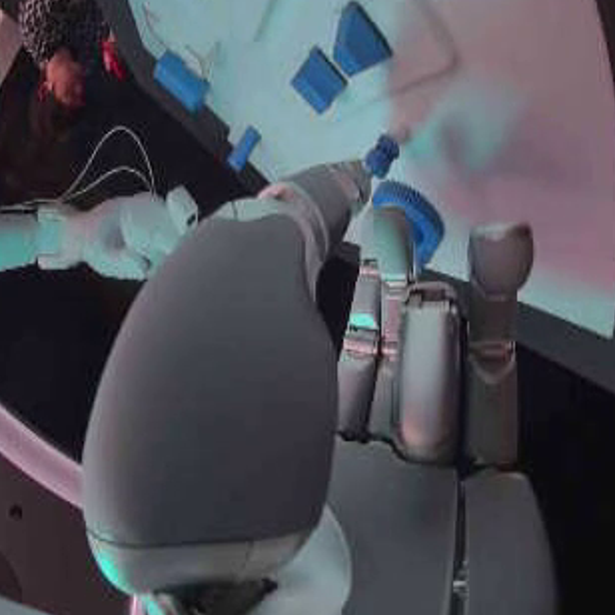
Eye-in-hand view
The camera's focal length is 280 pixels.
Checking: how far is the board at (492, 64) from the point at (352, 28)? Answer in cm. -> 5.4 cm
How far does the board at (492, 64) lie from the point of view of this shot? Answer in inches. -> 2.7 in
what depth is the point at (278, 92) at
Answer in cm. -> 18.0 cm
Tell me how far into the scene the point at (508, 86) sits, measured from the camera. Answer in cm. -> 7.1 cm
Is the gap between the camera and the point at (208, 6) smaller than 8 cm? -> nope
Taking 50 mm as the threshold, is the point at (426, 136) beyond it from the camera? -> yep
